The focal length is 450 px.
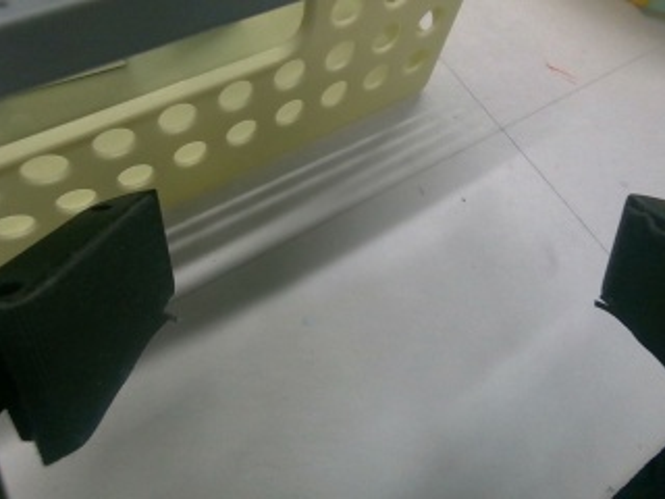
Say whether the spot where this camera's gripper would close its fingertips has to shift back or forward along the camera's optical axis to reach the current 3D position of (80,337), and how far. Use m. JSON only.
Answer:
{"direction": "back", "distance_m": 0.041}

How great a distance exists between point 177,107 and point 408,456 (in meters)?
0.107

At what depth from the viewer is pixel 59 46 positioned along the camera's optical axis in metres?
0.070

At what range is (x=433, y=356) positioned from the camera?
0.130m

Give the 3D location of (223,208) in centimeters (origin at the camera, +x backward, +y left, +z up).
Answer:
(-14.5, 3.4, 1.3)

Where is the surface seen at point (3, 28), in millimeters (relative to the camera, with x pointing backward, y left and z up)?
(-64, 45, 30)

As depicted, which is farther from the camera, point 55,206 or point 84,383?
point 55,206

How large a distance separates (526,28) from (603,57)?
0.113 ft

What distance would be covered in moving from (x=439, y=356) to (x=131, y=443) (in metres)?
0.085

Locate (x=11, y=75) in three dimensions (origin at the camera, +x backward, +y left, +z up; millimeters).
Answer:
(-70, 48, 26)

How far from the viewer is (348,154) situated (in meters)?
0.156

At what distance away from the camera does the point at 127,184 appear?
0.124 meters

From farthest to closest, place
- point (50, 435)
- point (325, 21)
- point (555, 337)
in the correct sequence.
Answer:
point (555, 337) → point (325, 21) → point (50, 435)

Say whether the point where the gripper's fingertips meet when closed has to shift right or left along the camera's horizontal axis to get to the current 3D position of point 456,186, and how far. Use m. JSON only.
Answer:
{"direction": "right", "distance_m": 0.032}

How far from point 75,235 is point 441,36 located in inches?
4.87

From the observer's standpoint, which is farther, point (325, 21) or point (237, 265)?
point (237, 265)

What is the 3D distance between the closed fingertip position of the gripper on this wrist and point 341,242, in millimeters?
36

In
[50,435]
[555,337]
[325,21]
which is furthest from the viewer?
[555,337]

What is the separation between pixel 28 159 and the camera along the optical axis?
0.323 feet

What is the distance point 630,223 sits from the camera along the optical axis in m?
0.076

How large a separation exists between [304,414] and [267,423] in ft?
0.033

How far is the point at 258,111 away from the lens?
0.414 feet

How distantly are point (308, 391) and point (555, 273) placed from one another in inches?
3.43

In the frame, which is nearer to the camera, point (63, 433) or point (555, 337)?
point (63, 433)

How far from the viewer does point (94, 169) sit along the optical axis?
112 mm

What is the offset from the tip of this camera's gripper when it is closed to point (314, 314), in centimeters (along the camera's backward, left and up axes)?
(-2.6, 1.6, -2.4)

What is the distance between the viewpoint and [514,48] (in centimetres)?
18.1
